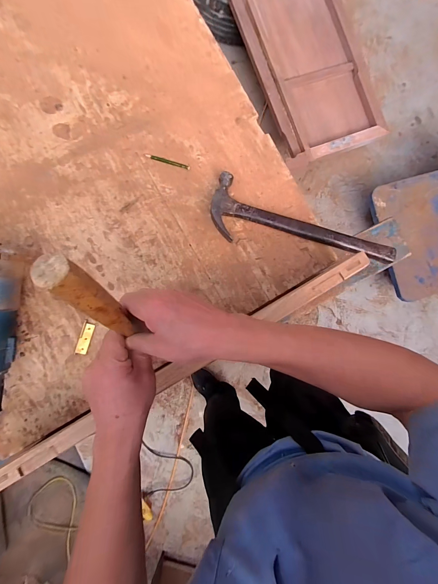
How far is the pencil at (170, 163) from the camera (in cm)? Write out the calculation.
Opposite edges: (145, 155), (189, 168)
Physical span across the line of sight: about 9.6 cm
Span in pixels = sqrt((189 - 145)^2 + (168 - 155)^2) = 46 px
Focal length: about 260 px
Depth = focal length * physical span / span in pixels = 260 * 9.6 / 46 = 54.3 cm
